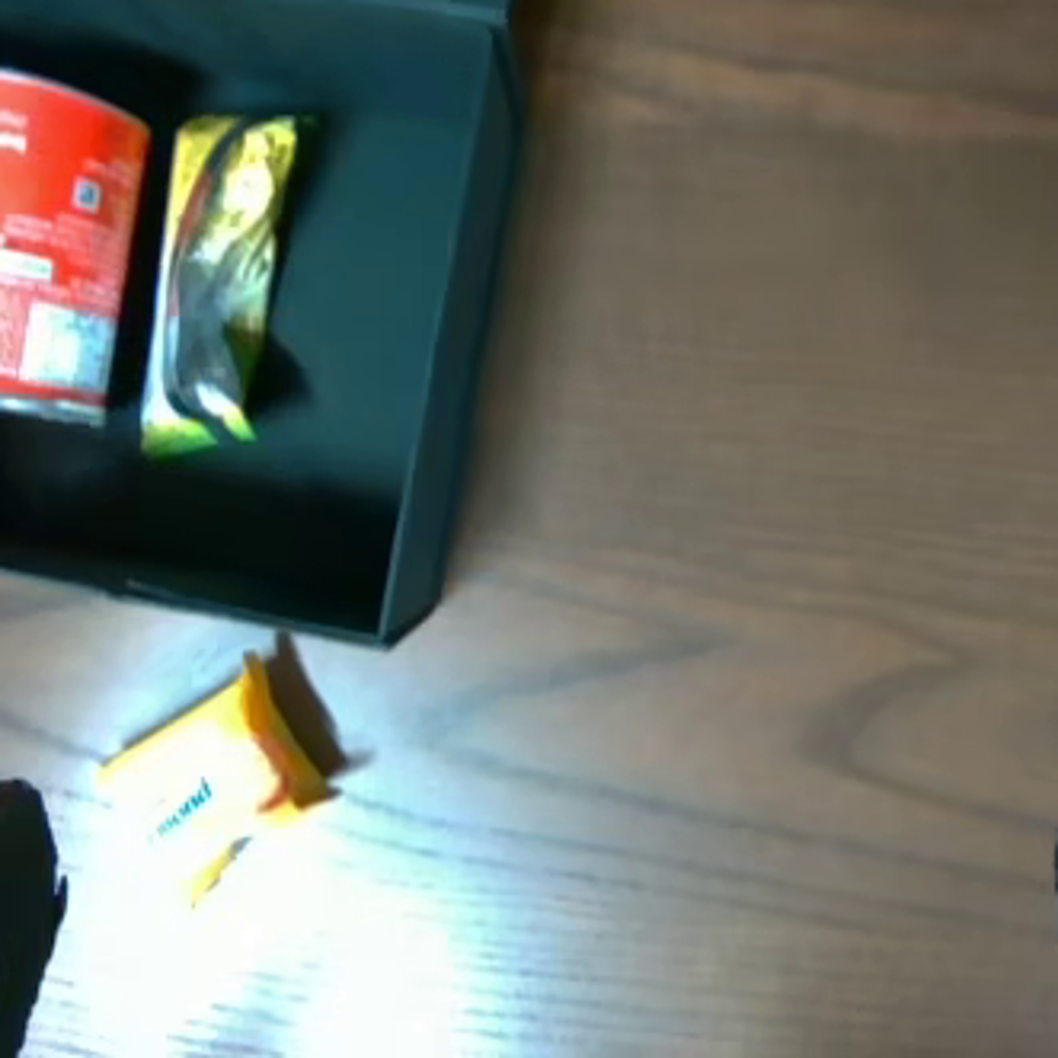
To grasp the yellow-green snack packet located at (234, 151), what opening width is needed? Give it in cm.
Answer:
Around 3.7 centimeters
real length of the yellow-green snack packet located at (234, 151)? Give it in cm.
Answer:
Around 11.1 centimeters
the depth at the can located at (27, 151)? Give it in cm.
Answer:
Around 31.1 centimeters
